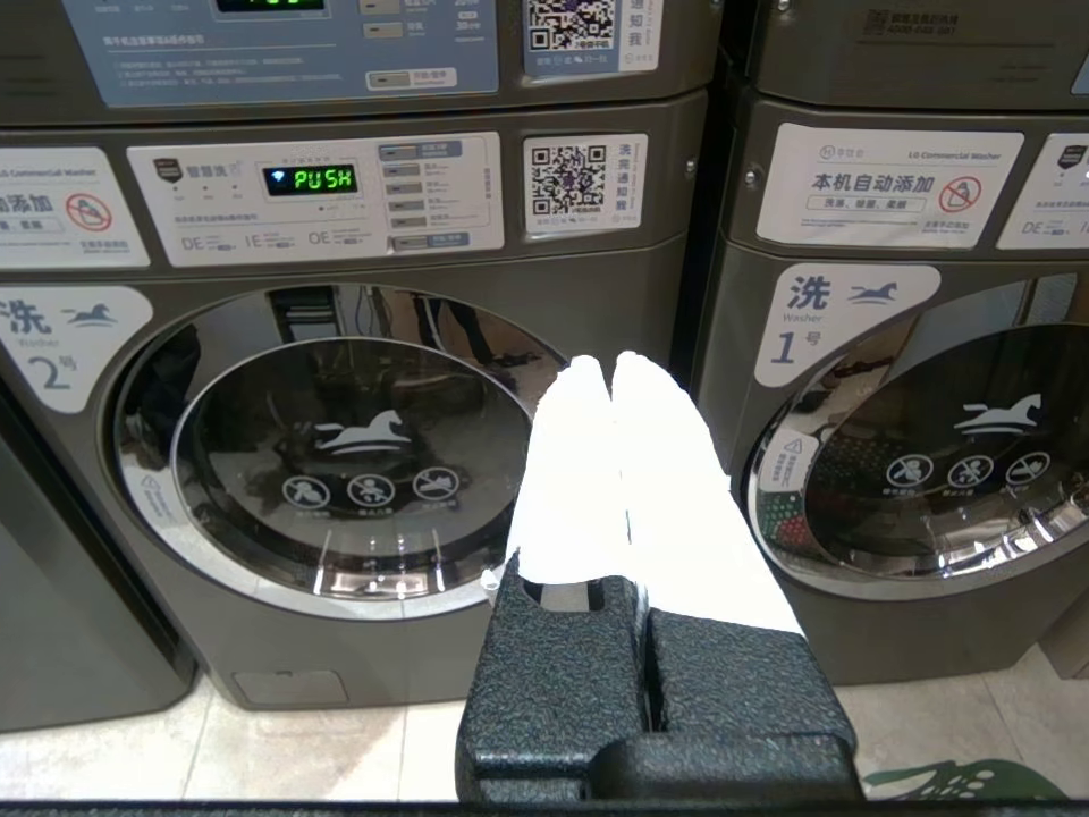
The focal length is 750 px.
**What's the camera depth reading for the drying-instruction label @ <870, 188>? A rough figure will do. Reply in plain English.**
Close to 0.61m.

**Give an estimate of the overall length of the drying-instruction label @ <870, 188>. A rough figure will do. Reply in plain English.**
Roughly 0.19m.

